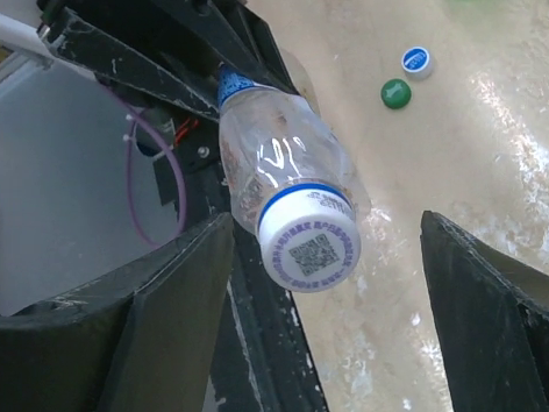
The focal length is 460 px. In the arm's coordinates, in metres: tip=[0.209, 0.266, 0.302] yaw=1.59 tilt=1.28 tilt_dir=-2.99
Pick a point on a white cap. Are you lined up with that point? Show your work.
White cap: at (308, 233)
Where the gripper would land if lowered vertically: (324, 222)
Offset right in the image ≈ 0.005 m (measured parallel to the ground, though from here the point appears left of the landing spot)
Offset up in the image ≈ -0.008 m
Image right, in the arm's axes = (cos(yaw), sin(yaw)) = (cos(1.59), sin(1.59)) = (-0.019, 1.000)
Image up, in the arm's axes = (-sin(yaw), cos(yaw)) = (-1.000, -0.019)
Move = offset right × image right + offset up × image up = 0.005 × (-0.019, 1.000) + (-0.008) × (-1.000, -0.019) = (0.008, 0.005) m
Goal = tip + move = (0.209, 0.266) + (0.008, 0.005) = (0.217, 0.271) m
Length of the move = √(0.008² + 0.005²) = 0.009 m
Lined up (within 0.02 m)? 0.009 < 0.02, so yes
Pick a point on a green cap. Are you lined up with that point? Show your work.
Green cap: at (396, 93)
Where the gripper would land if lowered vertically: (324, 222)
Offset right in the image ≈ -0.044 m (measured parallel to the ground, though from here the point appears right of the landing spot)
Offset up in the image ≈ 0.201 m
Image right, in the arm's axes = (cos(yaw), sin(yaw)) = (cos(1.59), sin(1.59)) = (-0.019, 1.000)
Image up, in the arm's axes = (-sin(yaw), cos(yaw)) = (-1.000, -0.019)
Move = offset right × image right + offset up × image up = -0.044 × (-0.019, 1.000) + 0.201 × (-1.000, -0.019) = (-0.200, -0.048) m
Goal = tip + move = (0.209, 0.266) + (-0.200, -0.048) = (0.009, 0.218) m
Length of the move = √((-0.200)² + (-0.048)²) = 0.206 m
Lined up (within 0.02 m)? 0.206 ≥ 0.02, so no
